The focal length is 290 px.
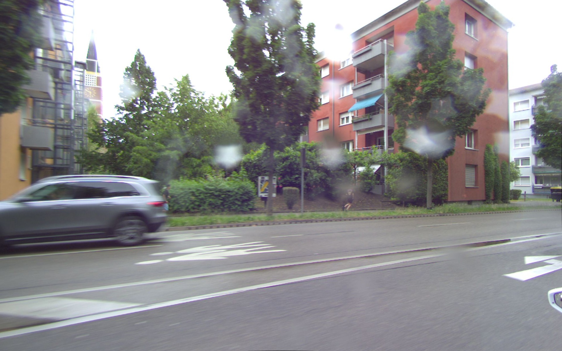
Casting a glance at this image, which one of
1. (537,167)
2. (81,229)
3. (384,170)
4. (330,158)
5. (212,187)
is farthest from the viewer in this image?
(537,167)

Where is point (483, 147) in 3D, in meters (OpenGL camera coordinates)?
(16.14, 2.33, -23.17)

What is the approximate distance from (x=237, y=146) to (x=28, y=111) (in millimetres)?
14780

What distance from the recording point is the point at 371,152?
23.4 m

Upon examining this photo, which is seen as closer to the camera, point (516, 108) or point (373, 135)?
point (373, 135)

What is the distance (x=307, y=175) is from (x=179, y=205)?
1077cm

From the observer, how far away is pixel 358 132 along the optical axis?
87.3ft

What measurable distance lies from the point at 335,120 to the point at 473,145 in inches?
474

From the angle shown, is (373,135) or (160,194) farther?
(373,135)

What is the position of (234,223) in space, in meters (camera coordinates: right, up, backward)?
(-1.87, -1.69, -10.96)

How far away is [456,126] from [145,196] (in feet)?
49.5

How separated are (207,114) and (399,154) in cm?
1547

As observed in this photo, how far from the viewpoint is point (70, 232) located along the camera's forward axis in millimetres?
6497

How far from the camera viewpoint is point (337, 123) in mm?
28888

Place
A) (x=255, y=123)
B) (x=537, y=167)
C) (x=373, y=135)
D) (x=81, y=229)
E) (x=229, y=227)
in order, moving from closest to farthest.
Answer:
(x=81, y=229)
(x=229, y=227)
(x=255, y=123)
(x=373, y=135)
(x=537, y=167)

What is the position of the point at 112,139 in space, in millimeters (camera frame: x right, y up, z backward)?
(-17849, 3886, -30105)

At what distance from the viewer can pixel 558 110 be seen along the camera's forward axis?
71.7ft

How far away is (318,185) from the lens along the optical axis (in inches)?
713

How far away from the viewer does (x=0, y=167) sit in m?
12.0

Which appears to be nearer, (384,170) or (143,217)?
(143,217)

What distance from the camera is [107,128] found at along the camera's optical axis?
31220mm

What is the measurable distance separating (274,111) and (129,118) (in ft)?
82.5

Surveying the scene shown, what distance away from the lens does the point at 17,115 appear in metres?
14.5
